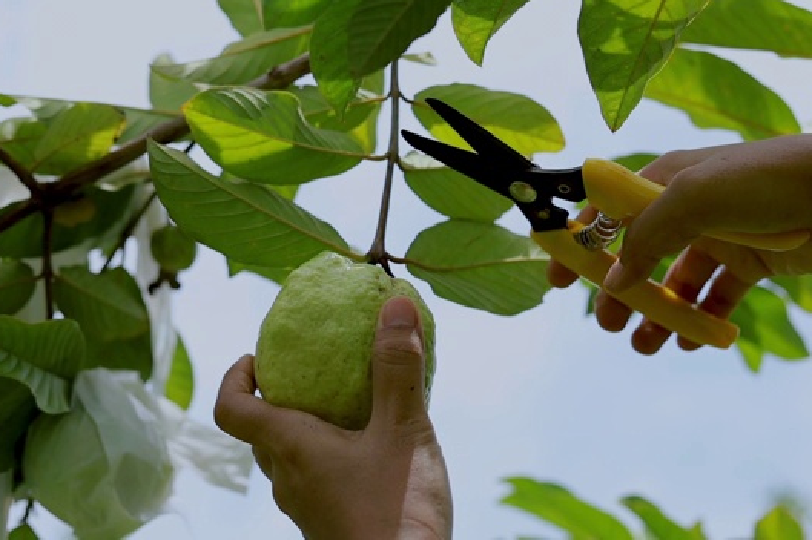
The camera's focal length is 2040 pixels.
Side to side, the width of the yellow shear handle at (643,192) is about 0.8 inches.
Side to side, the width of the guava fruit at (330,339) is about 3.1 inches.
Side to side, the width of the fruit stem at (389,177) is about 0.2 inches.
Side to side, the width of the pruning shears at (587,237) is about 2.2 inches.
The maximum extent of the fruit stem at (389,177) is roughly 4.0 inches.
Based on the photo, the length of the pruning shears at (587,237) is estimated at 7.6 inches.
